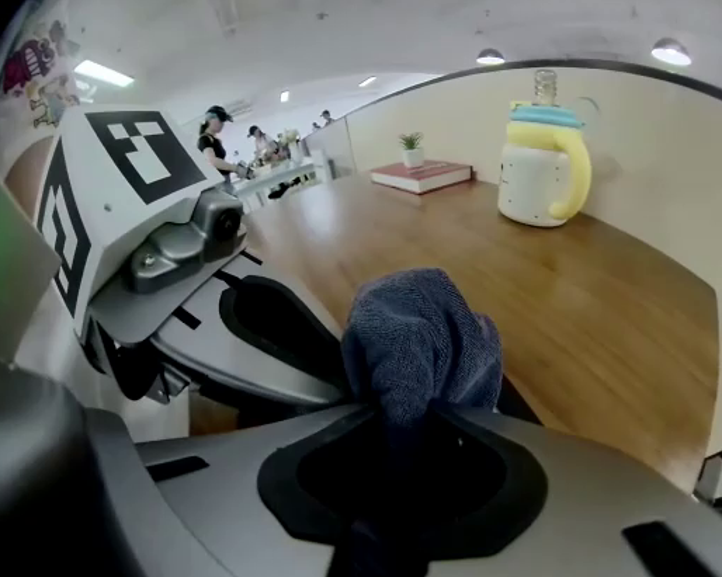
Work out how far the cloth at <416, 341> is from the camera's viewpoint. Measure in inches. 4 inches from the camera.
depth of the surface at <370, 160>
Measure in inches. Roughly 39 inches from the viewpoint.
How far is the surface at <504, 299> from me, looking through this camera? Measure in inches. Roughly 6 inches from the viewpoint.
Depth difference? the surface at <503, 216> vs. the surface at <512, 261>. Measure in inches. by 3 inches
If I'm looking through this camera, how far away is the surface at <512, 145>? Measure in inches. That's 8 inches.
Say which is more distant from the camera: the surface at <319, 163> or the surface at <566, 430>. The surface at <319, 163> is deeper.
